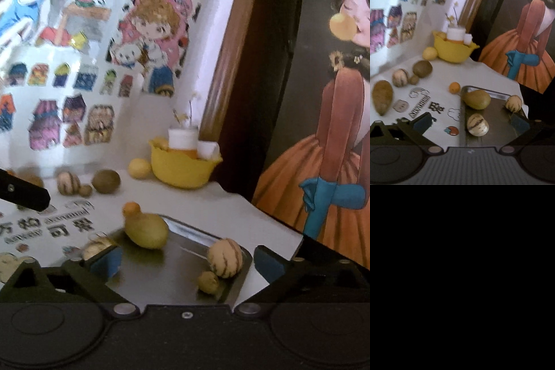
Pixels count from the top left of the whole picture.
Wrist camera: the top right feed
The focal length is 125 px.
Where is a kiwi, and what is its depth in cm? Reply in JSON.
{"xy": [422, 68], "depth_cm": 35.6}
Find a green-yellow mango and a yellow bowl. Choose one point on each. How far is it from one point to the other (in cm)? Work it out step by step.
Green-yellow mango: pixel (477, 99), depth ≈ 31.9 cm
Yellow bowl: pixel (453, 51), depth ≈ 49.1 cm
Difference across the image ≈ 19.3 cm
Depth difference = 49.1 − 31.9 = 17.2 cm
Straight-line distance = √(difference across the image² + depth difference²) = √(19.3² + 17.2²) = 25.9 cm
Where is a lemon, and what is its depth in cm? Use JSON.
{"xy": [430, 53], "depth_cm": 47.1}
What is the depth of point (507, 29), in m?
0.771
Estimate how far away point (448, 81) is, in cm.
41.1
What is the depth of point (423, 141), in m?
0.067
